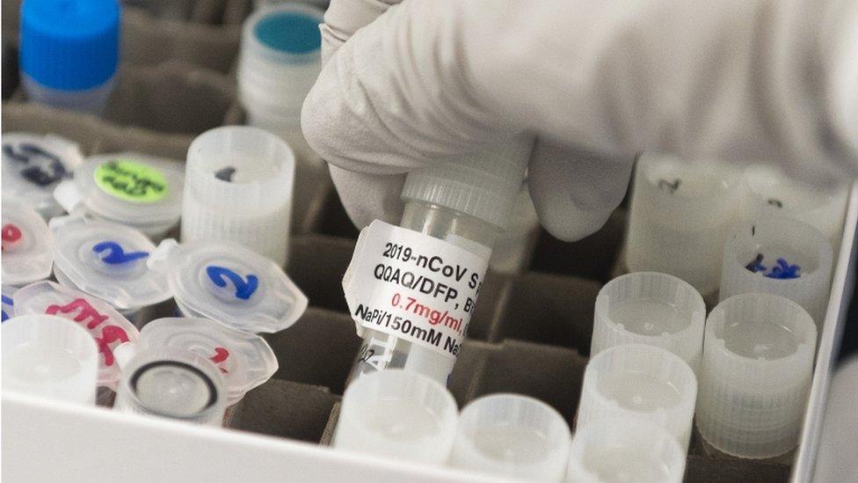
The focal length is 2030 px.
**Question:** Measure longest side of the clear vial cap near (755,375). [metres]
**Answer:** Probably 0.017 metres.

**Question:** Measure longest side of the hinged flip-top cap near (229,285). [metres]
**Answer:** Probably 0.018 metres.

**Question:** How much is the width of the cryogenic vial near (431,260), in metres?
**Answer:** 0.013 metres or so.

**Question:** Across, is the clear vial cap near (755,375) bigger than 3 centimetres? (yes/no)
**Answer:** no

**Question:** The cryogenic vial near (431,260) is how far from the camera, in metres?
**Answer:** About 0.205 metres.

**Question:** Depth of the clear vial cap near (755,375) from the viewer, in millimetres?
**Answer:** It's roughly 208 millimetres from the lens.

